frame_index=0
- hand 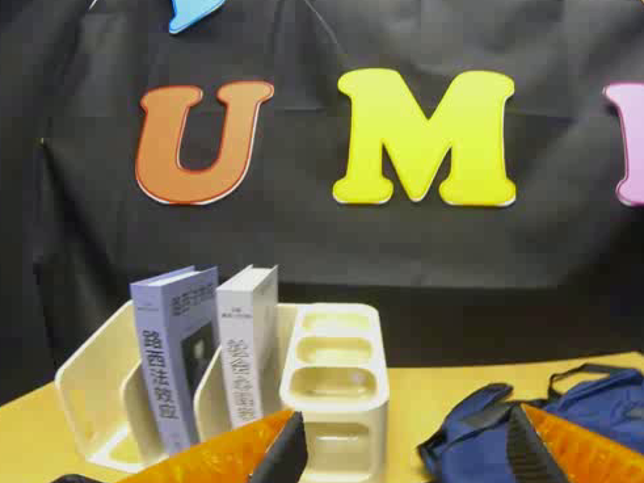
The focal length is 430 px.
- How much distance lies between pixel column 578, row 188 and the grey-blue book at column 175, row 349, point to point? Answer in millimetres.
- I'd say 717 mm.
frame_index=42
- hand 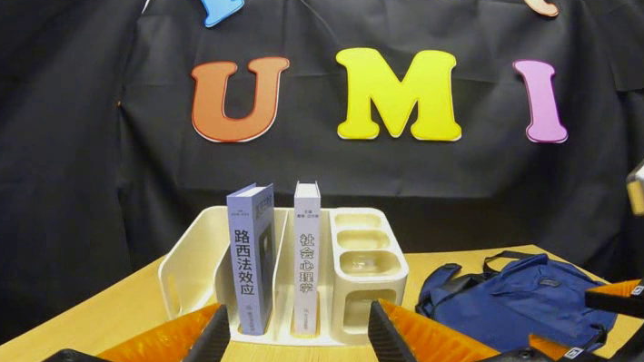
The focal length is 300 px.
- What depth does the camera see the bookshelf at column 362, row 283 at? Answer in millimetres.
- Roughly 331 mm from the viewpoint.
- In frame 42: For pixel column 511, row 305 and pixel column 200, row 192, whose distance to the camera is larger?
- The farther one is pixel column 200, row 192.
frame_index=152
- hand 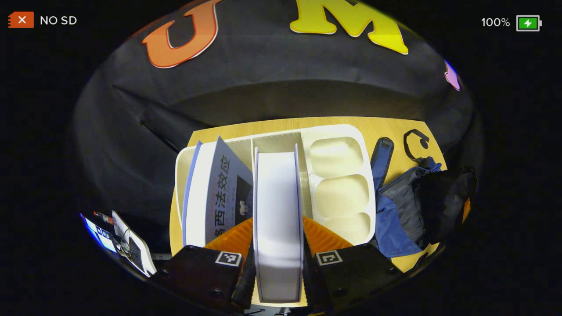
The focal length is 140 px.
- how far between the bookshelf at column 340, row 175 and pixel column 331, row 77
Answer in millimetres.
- 308 mm or so.
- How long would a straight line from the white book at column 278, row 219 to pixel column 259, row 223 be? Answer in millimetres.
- It comes to 17 mm.
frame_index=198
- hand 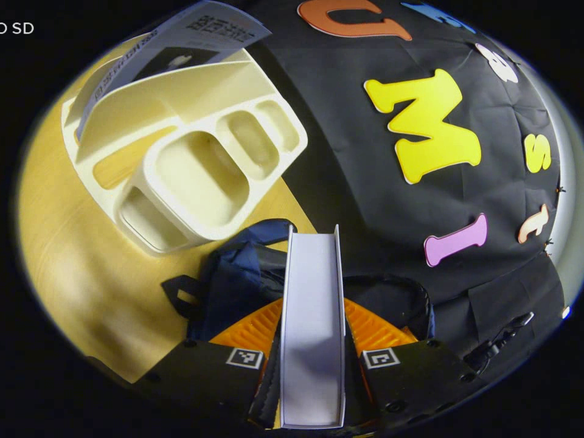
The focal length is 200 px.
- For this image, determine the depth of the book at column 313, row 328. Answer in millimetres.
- Estimated at 98 mm.
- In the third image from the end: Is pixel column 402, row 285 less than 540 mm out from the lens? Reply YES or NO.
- YES
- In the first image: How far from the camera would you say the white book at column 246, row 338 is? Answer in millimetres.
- 356 mm.
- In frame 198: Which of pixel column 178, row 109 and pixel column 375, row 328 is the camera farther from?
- That would be pixel column 178, row 109.
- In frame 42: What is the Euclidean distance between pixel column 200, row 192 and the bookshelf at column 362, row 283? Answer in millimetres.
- I get 607 mm.
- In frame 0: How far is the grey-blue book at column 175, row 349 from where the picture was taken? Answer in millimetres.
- 371 mm or so.
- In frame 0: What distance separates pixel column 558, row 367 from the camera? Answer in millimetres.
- 633 mm or so.
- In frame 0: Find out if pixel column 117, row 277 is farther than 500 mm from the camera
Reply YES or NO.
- YES
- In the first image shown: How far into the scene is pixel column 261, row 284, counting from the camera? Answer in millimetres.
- 407 mm or so.
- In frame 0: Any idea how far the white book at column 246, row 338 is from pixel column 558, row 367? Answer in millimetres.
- Looks like 586 mm.
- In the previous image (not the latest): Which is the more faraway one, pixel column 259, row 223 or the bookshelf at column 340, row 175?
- My answer is the bookshelf at column 340, row 175.
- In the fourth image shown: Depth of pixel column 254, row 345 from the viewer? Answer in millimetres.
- It's 82 mm away.
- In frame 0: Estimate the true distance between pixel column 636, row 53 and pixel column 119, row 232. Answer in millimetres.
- It comes to 1177 mm.
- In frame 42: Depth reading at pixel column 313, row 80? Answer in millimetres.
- I'd say 745 mm.
